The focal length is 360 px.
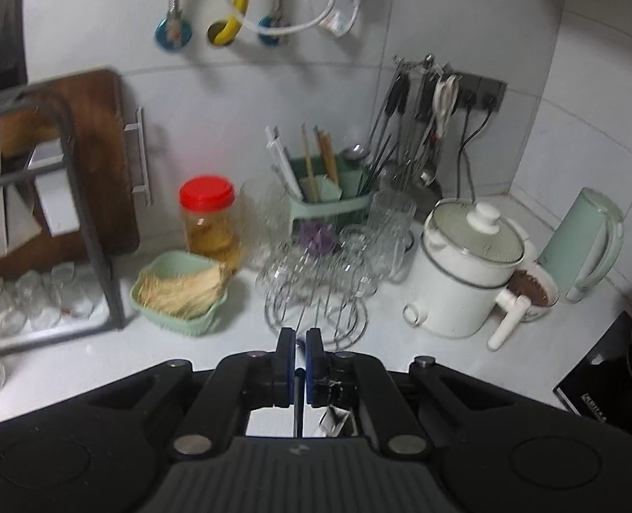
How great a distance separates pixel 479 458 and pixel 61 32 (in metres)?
0.61

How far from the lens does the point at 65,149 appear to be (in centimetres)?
33.0

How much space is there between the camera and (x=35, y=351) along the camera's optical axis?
17.96 inches

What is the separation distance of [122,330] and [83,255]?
13.7 cm

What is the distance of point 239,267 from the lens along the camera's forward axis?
67.5cm

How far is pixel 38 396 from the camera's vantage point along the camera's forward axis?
0.40 metres

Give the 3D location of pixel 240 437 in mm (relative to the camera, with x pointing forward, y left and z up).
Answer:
(63, 14, -34)

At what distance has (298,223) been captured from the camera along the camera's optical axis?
0.64 m

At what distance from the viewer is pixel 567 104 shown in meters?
0.82

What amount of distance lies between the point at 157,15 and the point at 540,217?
115.2 centimetres

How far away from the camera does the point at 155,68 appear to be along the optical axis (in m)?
0.47

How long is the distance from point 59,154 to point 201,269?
0.31m

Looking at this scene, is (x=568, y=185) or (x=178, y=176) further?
(x=568, y=185)

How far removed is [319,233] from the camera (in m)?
0.57

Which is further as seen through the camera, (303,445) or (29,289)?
(29,289)

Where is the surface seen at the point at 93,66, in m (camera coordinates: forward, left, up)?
(0.414, 0.323, 0.279)

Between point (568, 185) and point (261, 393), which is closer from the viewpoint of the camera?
point (261, 393)

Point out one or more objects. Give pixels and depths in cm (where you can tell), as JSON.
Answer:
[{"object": "thin black utensil handle", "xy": [299, 399]}, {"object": "dish rack", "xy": [81, 214], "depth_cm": 38.9}, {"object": "white cooker", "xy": [467, 277], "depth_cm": 51.4}, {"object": "green chopstick caddy", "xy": [331, 200], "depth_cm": 64.7}, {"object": "red-lidded jar", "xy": [207, 219], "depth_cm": 57.0}]
